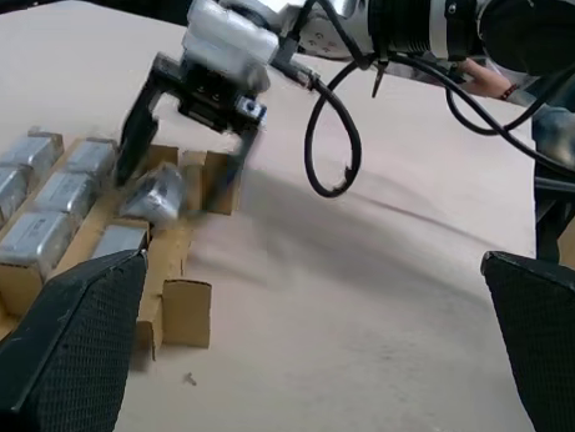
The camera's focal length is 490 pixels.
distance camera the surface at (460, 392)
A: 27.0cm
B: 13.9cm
A
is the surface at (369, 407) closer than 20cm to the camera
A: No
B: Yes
A
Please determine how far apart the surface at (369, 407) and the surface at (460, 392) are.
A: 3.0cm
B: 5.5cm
B
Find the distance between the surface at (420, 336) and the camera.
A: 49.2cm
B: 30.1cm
B
